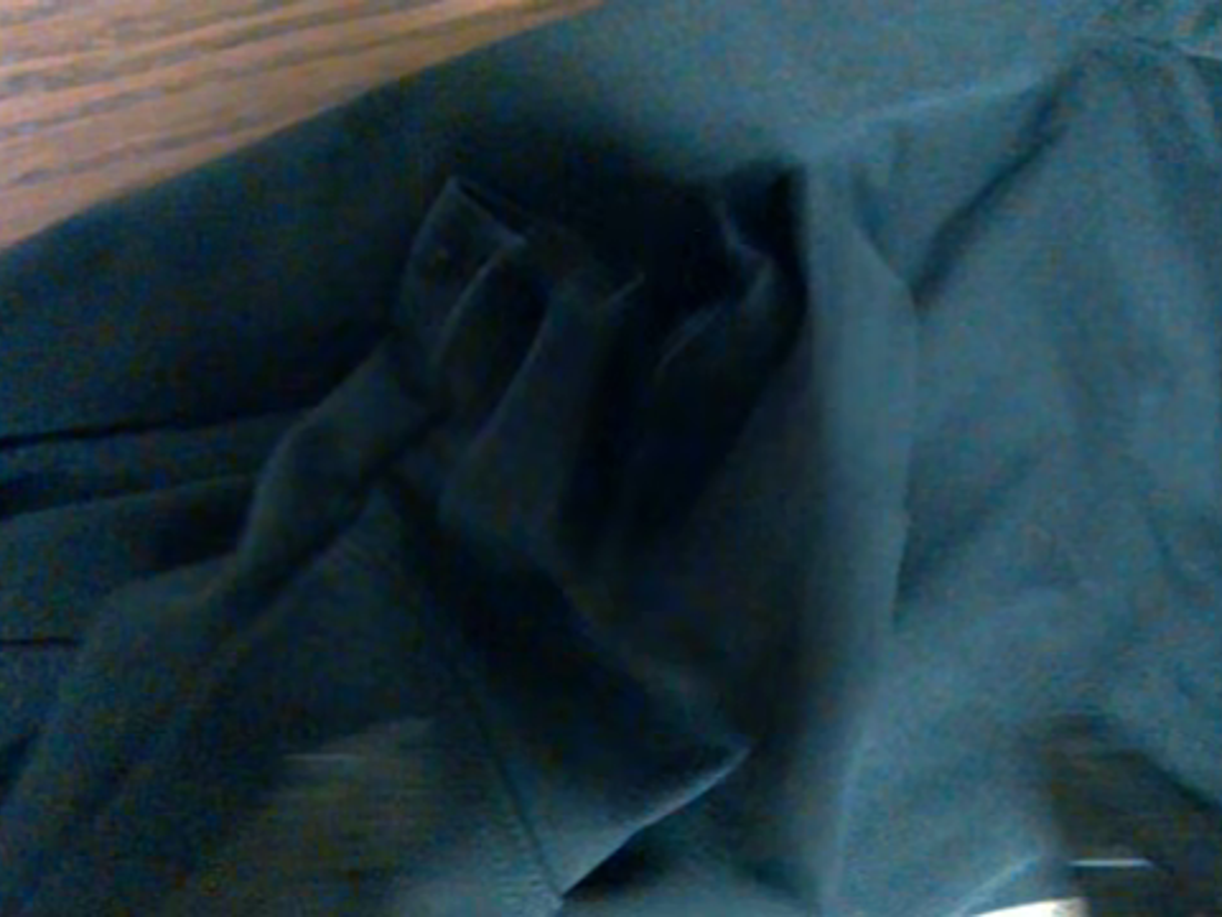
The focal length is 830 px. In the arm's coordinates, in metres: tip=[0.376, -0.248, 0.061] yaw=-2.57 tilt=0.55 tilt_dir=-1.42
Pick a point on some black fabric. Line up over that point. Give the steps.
Black fabric: at (933, 352)
Spot straight below the gripper: (645, 649)
Gap right in the picture ≈ 0.061 m
Gap up in the picture ≈ 0.060 m
Picture right, in the arm's axes = (cos(yaw), sin(yaw)) = (cos(-2.57), sin(-2.57)) = (-0.841, -0.541)
Picture up, in the arm's axes = (-sin(yaw), cos(yaw)) = (0.541, -0.841)
Move = gap right · picture right + gap up · picture up = 0.061 · (-0.841, -0.541) + 0.060 · (0.541, -0.841) = (-0.019, -0.083) m
Target = tip + move = (0.376, -0.248) + (-0.019, -0.083) = (0.357, -0.331) m
Distance to move = √((-0.019)² + (-0.083)²) = 0.085 m
Lined up before moving (within 0.02 m)? 0.085 ≥ 0.02, so no
